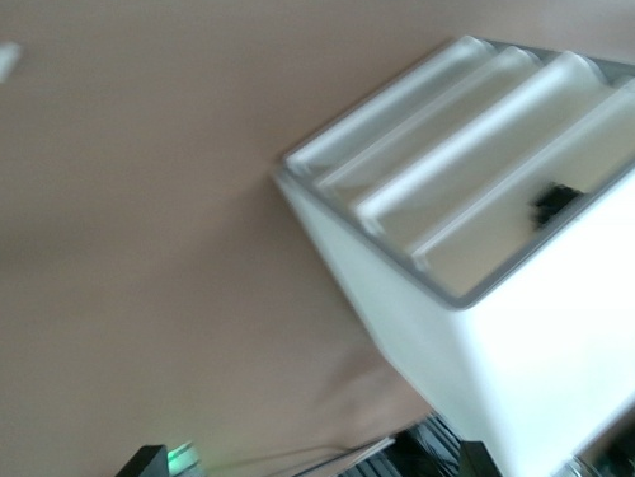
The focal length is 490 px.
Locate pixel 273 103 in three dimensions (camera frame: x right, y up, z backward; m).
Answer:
(-0.042, 0.131, -0.490)

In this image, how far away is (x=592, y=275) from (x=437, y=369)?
5.94 inches

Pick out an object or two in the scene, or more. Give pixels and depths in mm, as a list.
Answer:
- cabinet (535, 324): 332 mm

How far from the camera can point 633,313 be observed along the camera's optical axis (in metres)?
0.407

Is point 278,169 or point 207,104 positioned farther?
point 278,169

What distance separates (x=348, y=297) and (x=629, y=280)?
1.128ft

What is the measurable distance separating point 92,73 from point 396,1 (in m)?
0.296

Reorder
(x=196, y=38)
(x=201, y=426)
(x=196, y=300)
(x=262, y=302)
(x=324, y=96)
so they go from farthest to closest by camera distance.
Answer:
(x=201, y=426), (x=262, y=302), (x=196, y=300), (x=324, y=96), (x=196, y=38)

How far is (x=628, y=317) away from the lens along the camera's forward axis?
40.4cm

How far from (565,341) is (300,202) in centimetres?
28.1

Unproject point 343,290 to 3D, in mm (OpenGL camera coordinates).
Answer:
(34, -68, -640)

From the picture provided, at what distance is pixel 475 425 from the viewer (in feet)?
1.400

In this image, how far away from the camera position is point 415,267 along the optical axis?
33.4 centimetres

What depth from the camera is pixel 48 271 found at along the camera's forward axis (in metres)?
0.460

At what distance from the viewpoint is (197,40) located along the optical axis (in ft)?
1.428

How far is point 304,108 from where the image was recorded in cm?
50.8

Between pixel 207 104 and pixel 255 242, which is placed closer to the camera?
pixel 207 104

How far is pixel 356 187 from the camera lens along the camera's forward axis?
0.458 m
